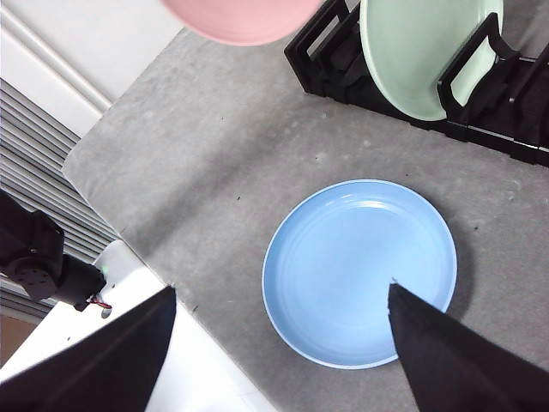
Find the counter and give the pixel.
x=207, y=164
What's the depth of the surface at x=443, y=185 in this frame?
From the viewpoint of this photo, the surface at x=443, y=185 is 0.414 m away.
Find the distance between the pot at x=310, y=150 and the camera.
I don't see the pot anywhere in the frame.
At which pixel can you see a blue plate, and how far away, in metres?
x=359, y=270, 0.400 m
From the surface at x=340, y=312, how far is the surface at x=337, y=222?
A string stretched from the surface at x=340, y=312 to the surface at x=337, y=222 would measure 0.101 m.
